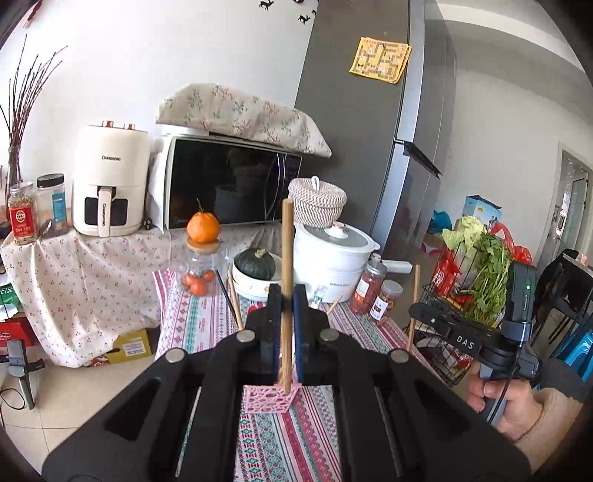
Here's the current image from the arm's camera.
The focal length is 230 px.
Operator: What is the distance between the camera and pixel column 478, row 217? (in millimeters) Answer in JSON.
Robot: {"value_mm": 941}
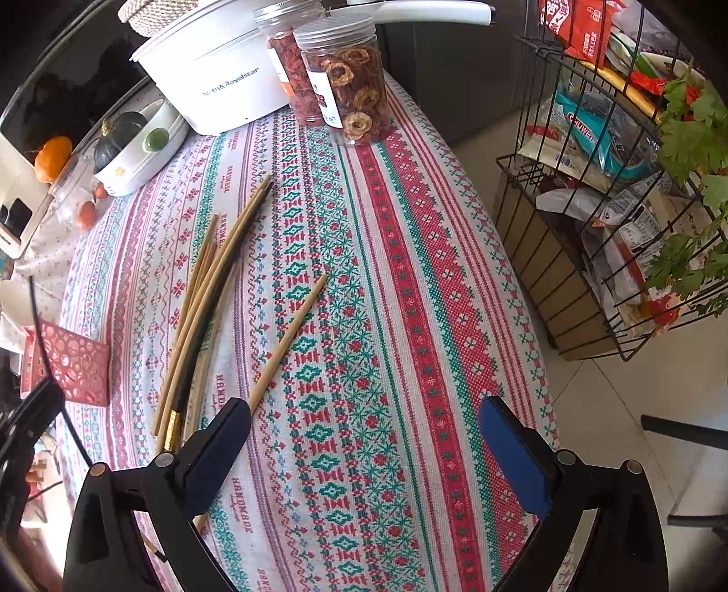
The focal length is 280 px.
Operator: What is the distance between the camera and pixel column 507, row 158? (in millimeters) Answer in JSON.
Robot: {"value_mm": 305}
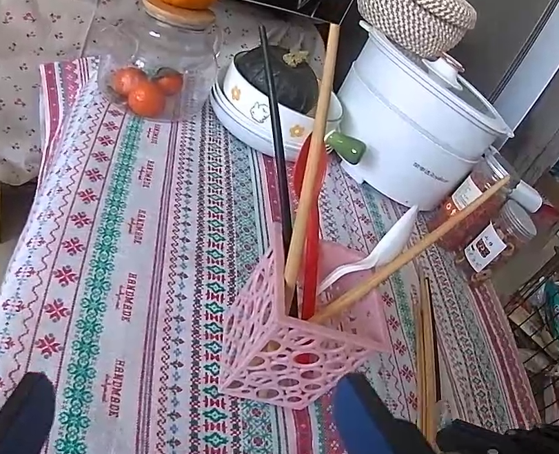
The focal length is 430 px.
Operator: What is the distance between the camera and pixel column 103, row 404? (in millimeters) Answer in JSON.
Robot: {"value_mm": 226}
